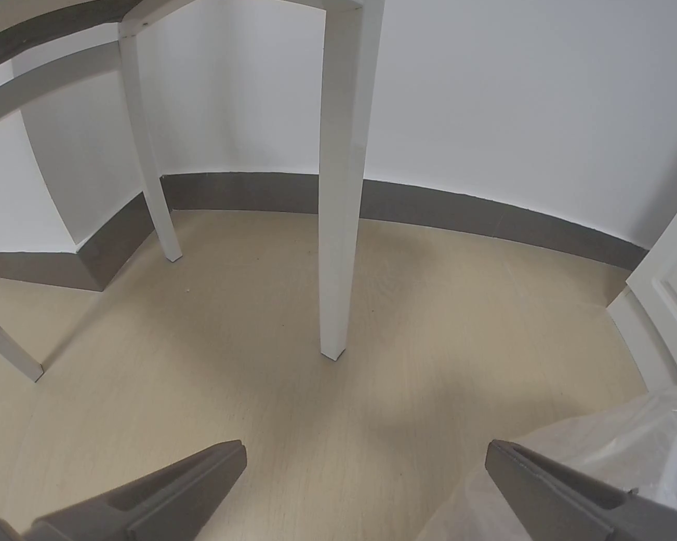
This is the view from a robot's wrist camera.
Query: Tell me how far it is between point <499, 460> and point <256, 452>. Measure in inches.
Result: Roughly 10.6 inches.
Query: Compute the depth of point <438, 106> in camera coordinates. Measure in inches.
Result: Roughly 17.6 inches.
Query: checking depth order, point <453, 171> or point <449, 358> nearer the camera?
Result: Point <449, 358>.
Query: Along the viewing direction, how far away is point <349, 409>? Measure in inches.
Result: Roughly 11.5 inches.
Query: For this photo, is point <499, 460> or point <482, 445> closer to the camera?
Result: Point <499, 460>.
